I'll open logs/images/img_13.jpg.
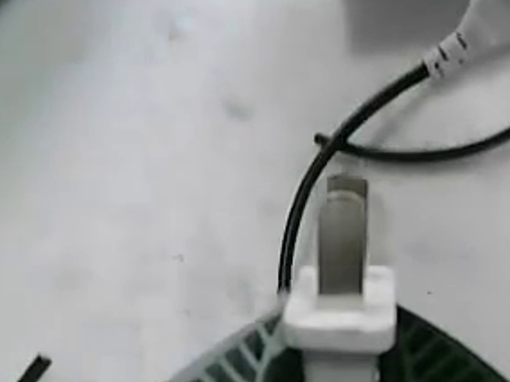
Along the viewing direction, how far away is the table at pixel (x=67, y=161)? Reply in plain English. Its depth is about 31.4 cm.
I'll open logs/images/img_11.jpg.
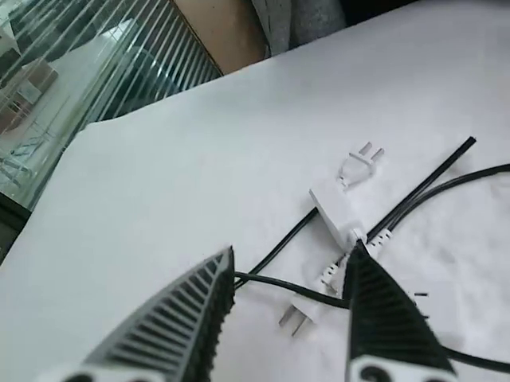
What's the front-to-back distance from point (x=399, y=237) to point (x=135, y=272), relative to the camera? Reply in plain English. Something like 9.1 cm.
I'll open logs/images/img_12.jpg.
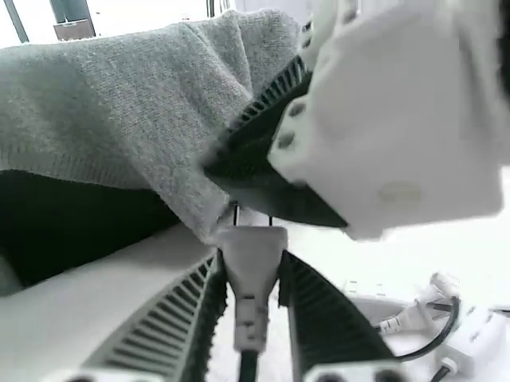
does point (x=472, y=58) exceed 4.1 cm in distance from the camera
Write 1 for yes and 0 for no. 1
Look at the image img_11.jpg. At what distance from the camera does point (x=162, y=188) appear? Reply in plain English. About 39.5 cm.
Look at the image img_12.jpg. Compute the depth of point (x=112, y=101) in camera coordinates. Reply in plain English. It's about 33.7 cm away.
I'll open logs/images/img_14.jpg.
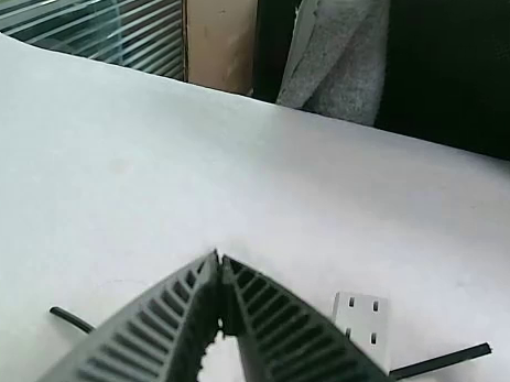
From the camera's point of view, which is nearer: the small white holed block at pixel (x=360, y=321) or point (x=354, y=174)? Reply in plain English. the small white holed block at pixel (x=360, y=321)
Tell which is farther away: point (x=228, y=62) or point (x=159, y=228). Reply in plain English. That's point (x=228, y=62).
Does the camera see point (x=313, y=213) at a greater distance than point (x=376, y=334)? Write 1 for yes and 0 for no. 1
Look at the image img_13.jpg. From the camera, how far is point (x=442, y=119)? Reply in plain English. 25.6 cm from the camera.
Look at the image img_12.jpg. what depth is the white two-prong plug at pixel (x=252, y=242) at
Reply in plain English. Looks like 13.2 cm.
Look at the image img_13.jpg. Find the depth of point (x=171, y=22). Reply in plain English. 32.9 cm, roughly.
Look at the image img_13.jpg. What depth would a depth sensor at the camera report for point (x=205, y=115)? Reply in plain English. It's 29.9 cm away.
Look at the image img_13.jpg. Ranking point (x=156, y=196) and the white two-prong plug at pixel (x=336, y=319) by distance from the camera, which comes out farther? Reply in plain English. That would be point (x=156, y=196).
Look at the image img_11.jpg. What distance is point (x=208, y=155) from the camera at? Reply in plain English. Roughly 39.3 cm from the viewpoint.
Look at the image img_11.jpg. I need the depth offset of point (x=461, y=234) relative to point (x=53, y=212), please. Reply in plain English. -25.0 cm.
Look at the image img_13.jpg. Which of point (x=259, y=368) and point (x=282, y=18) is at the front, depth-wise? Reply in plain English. The closer one is point (x=259, y=368).
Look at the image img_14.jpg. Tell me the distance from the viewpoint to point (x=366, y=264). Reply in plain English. About 32.0 cm from the camera.
